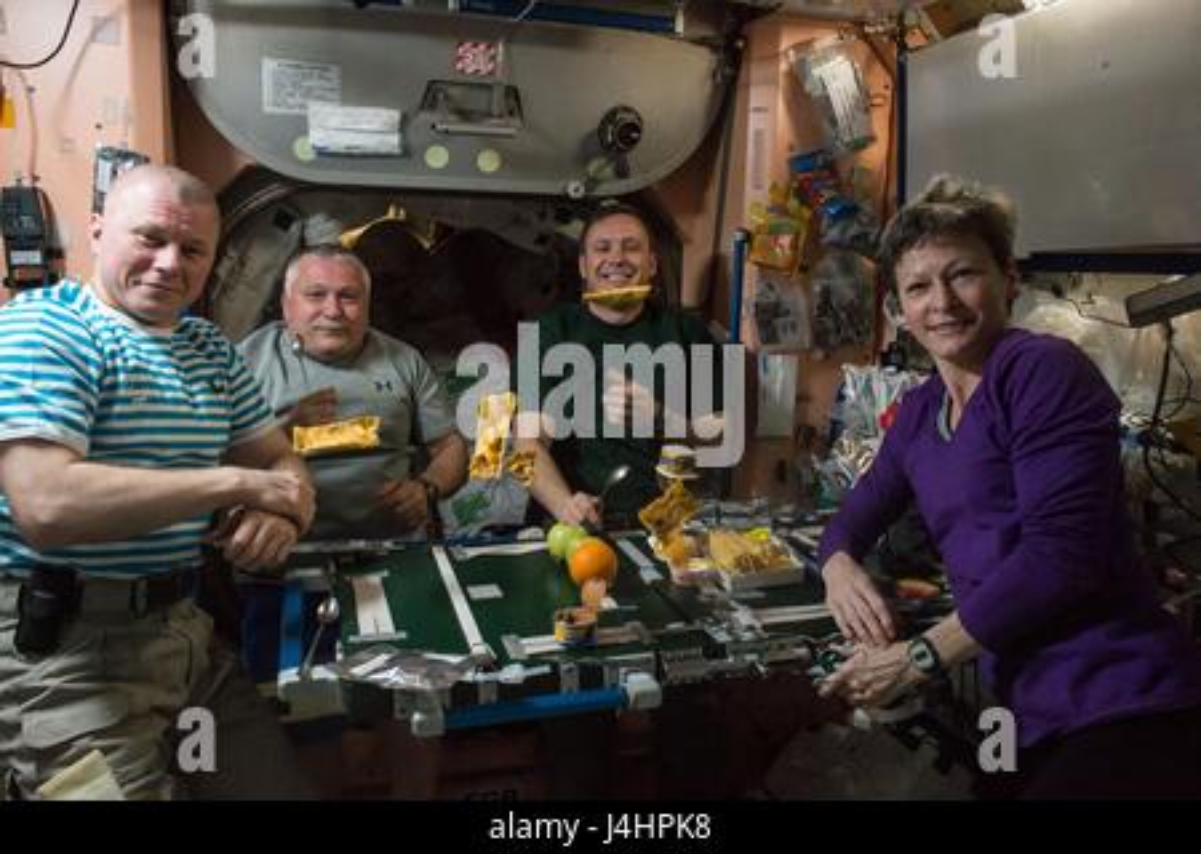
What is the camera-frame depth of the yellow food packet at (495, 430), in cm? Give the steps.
Edges: (499, 392), (487, 480)
Real size across the view ~ 17.2 cm
Size in pixels = sqrt((499 - 487)**2 + (480 - 392)**2) = 89 px
Focal length ~ 870 px
Distance = focal length * real size / size in pixels = 870 * 17.2 / 89 = 168.1 cm
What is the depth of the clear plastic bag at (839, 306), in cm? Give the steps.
Edges: (833, 249), (833, 351)
Real size across the view ~ 33.7 cm
Size in pixels = 351 - 249 = 102 px
Distance = focal length * real size / size in pixels = 870 * 33.7 / 102 = 287.4 cm
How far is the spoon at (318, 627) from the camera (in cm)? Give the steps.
Edges: (322, 567), (321, 663)
Real size across the view ~ 15.3 cm
Size in pixels = sqrt((322 - 321)**2 + (663 - 567)**2) = 96 px
Distance = focal length * real size / size in pixels = 870 * 15.3 / 96 = 138.7 cm
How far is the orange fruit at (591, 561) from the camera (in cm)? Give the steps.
Edges: (566, 560), (618, 560)
Real size across the view ~ 9.0 cm
Size in pixels = 618 - 566 = 52 px
Distance = focal length * real size / size in pixels = 870 * 9.0 / 52 = 150.6 cm
